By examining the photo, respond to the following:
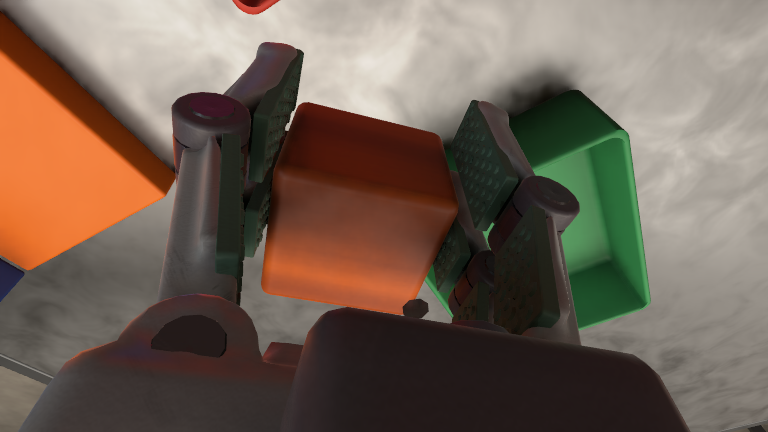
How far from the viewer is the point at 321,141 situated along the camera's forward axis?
128 mm

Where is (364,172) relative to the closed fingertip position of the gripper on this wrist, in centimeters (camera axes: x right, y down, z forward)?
(-0.2, 0.5, -1.4)

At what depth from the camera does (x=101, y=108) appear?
0.281 meters

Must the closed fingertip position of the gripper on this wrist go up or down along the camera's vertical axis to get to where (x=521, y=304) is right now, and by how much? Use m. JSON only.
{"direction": "down", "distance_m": 0.035}

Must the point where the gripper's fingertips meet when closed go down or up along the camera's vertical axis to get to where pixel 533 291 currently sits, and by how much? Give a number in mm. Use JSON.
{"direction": "down", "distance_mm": 32}

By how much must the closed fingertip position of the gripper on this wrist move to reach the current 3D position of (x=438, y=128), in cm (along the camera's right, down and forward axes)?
(4.8, -5.2, 18.2)

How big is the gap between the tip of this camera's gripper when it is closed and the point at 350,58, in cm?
17.0

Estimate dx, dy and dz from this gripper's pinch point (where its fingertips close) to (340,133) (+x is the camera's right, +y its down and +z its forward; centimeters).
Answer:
(-1.0, -1.0, 0.1)

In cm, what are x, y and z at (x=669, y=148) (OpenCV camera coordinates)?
(24.9, -5.9, 34.6)

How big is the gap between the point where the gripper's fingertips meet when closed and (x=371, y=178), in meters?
0.017

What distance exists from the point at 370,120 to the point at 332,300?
69mm

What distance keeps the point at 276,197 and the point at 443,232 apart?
5.3 cm

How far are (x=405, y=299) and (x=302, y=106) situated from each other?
0.264ft

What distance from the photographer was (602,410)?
3.0 centimetres

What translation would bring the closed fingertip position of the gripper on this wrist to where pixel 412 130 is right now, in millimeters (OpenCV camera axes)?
(15, -15, 18)

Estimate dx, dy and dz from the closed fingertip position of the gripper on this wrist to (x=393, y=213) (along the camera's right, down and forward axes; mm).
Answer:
(7, 17, -13)

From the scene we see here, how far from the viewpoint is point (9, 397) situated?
2.101 meters

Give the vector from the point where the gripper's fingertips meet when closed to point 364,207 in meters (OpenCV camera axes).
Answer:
(-0.001, 0.015, -0.015)

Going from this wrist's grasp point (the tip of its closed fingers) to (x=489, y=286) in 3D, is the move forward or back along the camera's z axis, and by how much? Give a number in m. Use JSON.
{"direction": "back", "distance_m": 0.020}

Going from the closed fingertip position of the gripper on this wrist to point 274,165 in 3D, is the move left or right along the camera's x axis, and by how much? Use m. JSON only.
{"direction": "left", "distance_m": 0.031}
